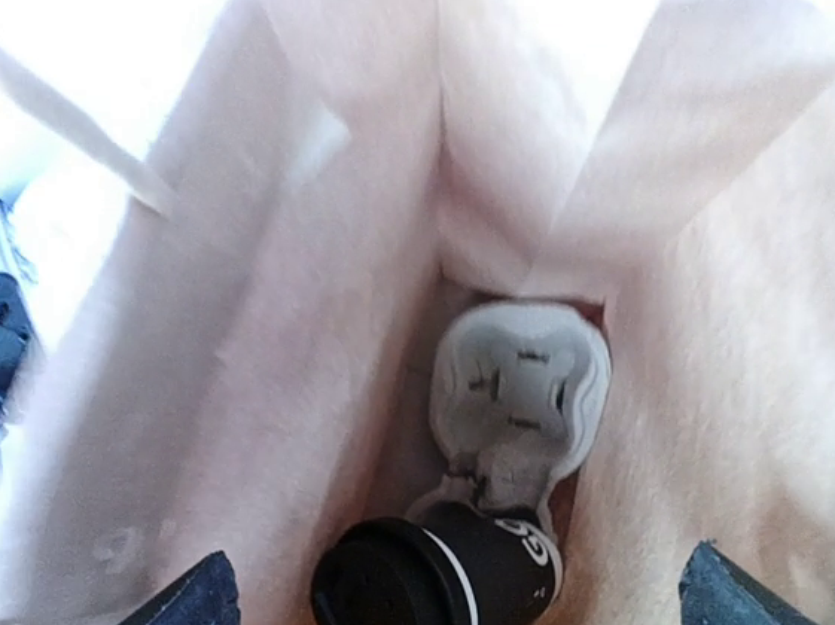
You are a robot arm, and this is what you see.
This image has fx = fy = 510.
Does the takeout coffee miss out on being the less distant of it and the pulp carrier from the lens? no
For a loop over y counting down from height-1 in top-left-origin pixel coordinates, which is reached first, the pulp carrier or the takeout coffee? the takeout coffee
If a depth image from this camera shows near things brighter, would the takeout coffee appear brighter than the pulp carrier? yes
With y growing downward, would a filter keeping objects whose y is smaller than the y of the pulp carrier keep the takeout coffee? no
